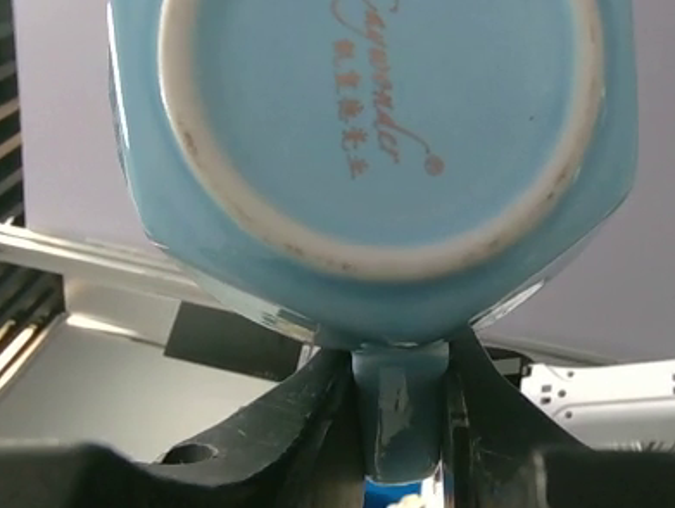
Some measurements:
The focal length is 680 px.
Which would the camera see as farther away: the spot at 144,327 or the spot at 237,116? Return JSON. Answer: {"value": "spot at 144,327"}
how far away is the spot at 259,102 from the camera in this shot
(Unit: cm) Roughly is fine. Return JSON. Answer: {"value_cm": 9}
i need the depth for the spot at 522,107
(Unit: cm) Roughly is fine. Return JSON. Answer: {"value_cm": 9}
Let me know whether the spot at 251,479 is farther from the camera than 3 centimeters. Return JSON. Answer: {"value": true}
